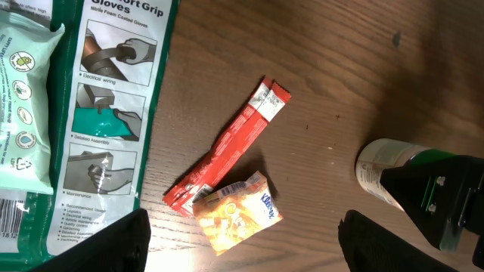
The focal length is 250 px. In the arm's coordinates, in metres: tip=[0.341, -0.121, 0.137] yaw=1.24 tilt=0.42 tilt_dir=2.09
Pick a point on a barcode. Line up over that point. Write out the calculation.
Barcode: pixel (10, 212)
Spot straight below the gripper: (199, 149)
Offset right in the picture ≈ -0.149 m
Offset up in the picture ≈ -0.041 m
Picture right, in the arm's axes = (cos(yaw), sin(yaw)) = (cos(1.24), sin(1.24)) = (0.325, 0.946)
Picture up, in the arm's axes = (-sin(yaw), cos(yaw)) = (-0.946, 0.325)
Move = offset right × picture right + offset up × picture up = -0.149 × (0.325, 0.946) + (-0.041) × (-0.946, 0.325) = (-0.010, -0.154) m
Target = tip + move = (0.341, -0.121) + (-0.010, -0.154) = (0.331, -0.275) m
Length of the move = √((-0.010)² + (-0.154)²) = 0.154 m
Lined up already (within 0.02 m)? 0.154 ≥ 0.02, so no
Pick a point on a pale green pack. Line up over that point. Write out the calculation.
Pale green pack: pixel (29, 41)
Spot straight below the gripper: (199, 149)
Offset right in the picture ≈ -0.112 m
Offset up in the picture ≈ 0.084 m
Picture right, in the arm's axes = (cos(yaw), sin(yaw)) = (cos(1.24), sin(1.24)) = (0.325, 0.946)
Picture up, in the arm's axes = (-sin(yaw), cos(yaw)) = (-0.946, 0.325)
Move = offset right × picture right + offset up × picture up = -0.112 × (0.325, 0.946) + 0.084 × (-0.946, 0.325) = (-0.116, -0.079) m
Target = tip + move = (0.341, -0.121) + (-0.116, -0.079) = (0.225, -0.200) m
Length of the move = √((-0.116)² + (-0.079)²) = 0.140 m
Lined up already (within 0.02 m)? 0.140 ≥ 0.02, so no
